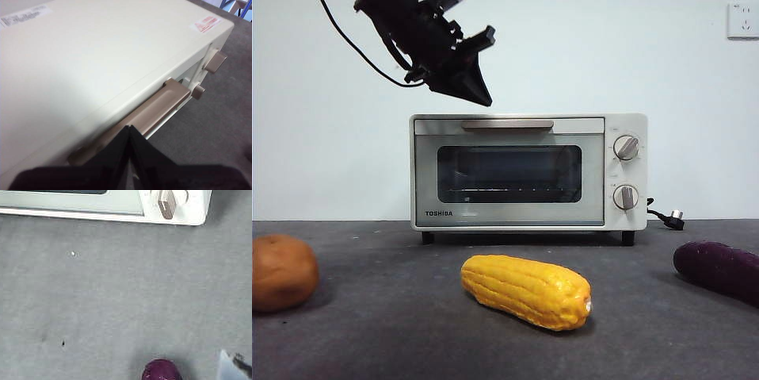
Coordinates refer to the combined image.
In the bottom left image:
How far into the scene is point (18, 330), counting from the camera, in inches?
19.4 in
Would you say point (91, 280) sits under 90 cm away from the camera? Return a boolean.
True
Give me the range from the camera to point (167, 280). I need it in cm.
48.7 cm
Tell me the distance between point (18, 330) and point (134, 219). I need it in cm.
18.2 cm
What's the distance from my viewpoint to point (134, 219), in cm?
49.4 cm
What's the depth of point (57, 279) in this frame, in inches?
20.2 in
